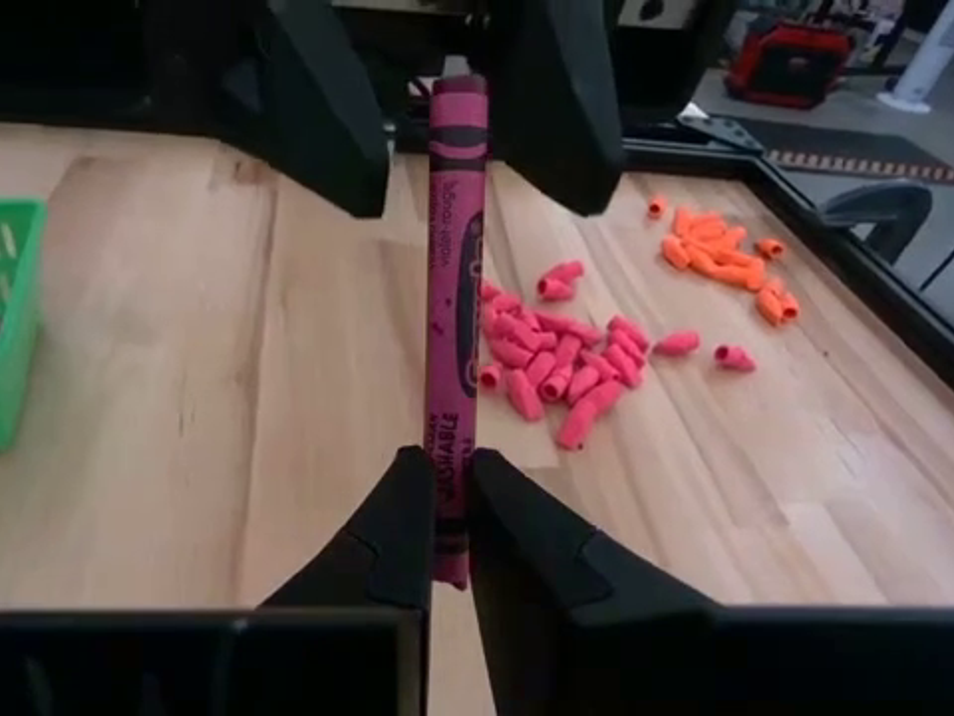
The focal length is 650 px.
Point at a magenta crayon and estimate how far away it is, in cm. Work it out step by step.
Location: (458, 106)
Edges: (450, 581), (459, 78)
Span in the image = √((459 - 450)² + (581 - 78)²) = 503 px
Real span ≈ 7.6 cm
Depth = focal length × real span / span in the image = 650 × 7.6 / 503 = 9.8 cm
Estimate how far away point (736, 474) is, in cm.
29.7
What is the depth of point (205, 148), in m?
0.478
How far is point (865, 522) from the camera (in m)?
0.285
